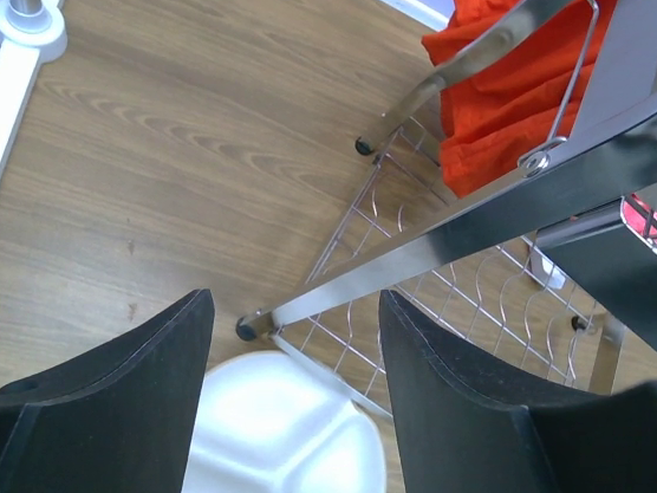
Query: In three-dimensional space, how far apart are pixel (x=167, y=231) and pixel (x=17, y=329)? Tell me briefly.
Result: 148 mm
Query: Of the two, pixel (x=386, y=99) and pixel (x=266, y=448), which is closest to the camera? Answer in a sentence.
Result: The nearer one is pixel (x=266, y=448).
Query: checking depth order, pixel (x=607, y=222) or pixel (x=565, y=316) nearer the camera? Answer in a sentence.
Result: That's pixel (x=607, y=222).
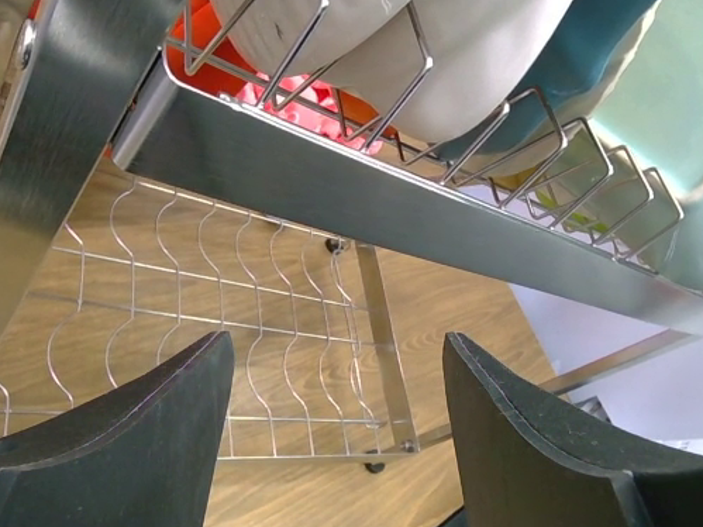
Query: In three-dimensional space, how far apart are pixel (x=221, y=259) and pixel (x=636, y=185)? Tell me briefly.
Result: 422 mm
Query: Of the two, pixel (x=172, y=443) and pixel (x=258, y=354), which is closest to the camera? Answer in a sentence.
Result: The nearer one is pixel (x=172, y=443).
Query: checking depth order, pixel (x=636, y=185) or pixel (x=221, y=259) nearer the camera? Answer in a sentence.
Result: That's pixel (x=636, y=185).
